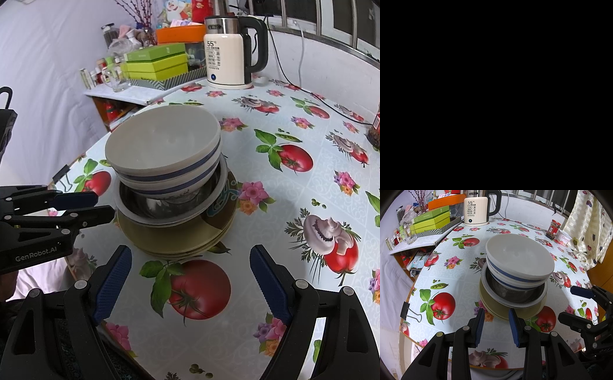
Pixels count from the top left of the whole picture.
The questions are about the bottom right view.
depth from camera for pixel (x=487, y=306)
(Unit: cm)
16.2
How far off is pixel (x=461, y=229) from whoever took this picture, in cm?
37.1
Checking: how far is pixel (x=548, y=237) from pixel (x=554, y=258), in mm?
253
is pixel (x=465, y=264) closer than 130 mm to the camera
no
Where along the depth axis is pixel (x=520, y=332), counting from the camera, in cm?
7.3
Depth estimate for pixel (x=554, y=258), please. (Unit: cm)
31.6
